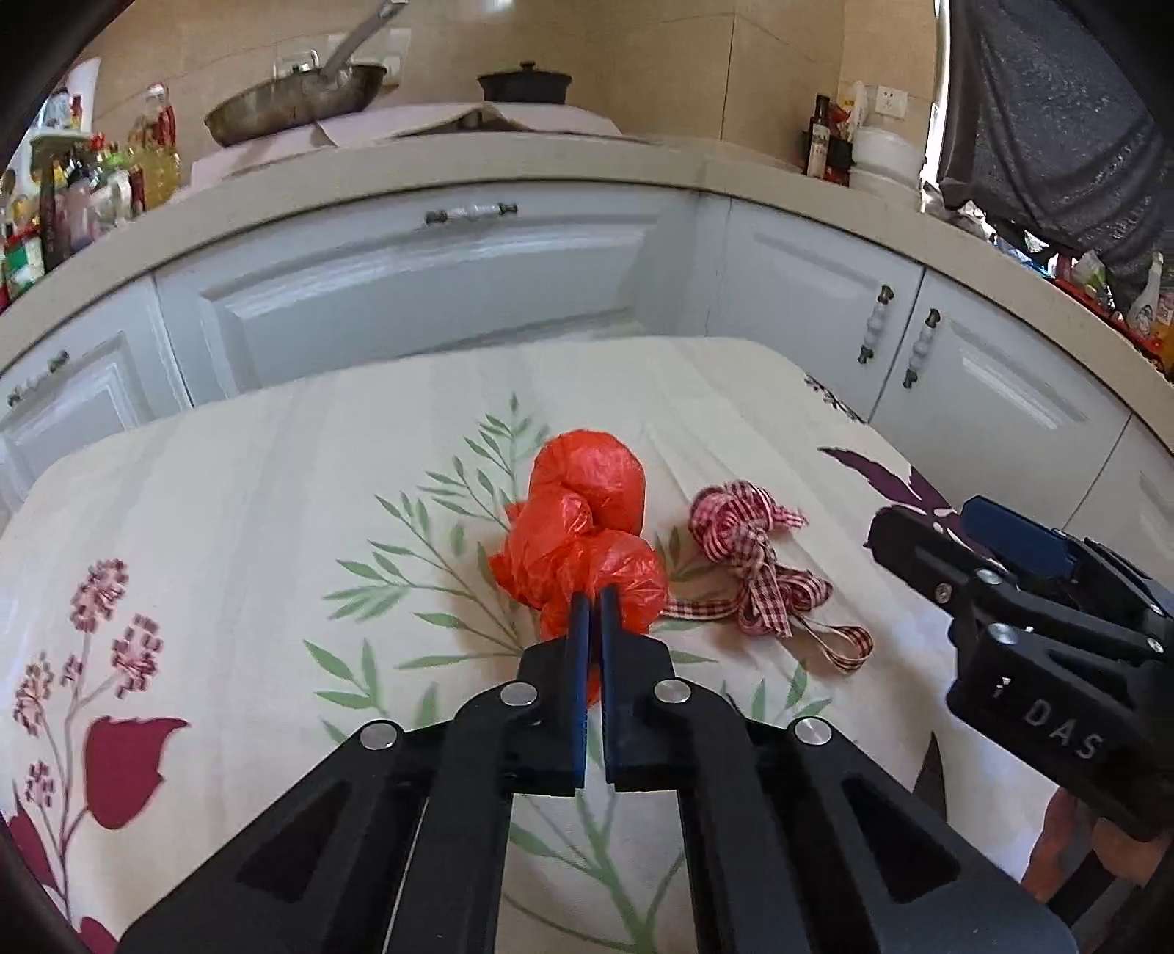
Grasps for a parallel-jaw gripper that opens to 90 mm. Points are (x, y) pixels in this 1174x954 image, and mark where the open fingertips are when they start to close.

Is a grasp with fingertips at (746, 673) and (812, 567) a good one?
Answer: Yes

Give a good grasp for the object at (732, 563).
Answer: [[671, 571], [787, 520]]

